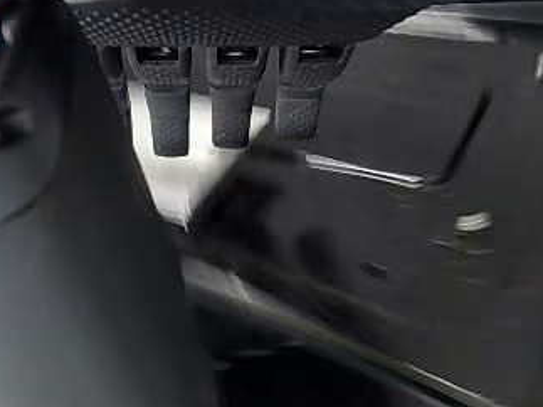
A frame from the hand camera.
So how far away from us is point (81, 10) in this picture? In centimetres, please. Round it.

around 6 centimetres

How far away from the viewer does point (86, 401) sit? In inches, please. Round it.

around 3 inches

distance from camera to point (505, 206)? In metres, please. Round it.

around 0.20 metres

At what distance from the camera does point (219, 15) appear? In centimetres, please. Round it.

around 7 centimetres

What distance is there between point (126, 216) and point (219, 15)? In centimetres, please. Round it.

around 3 centimetres

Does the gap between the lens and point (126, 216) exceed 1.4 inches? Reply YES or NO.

YES

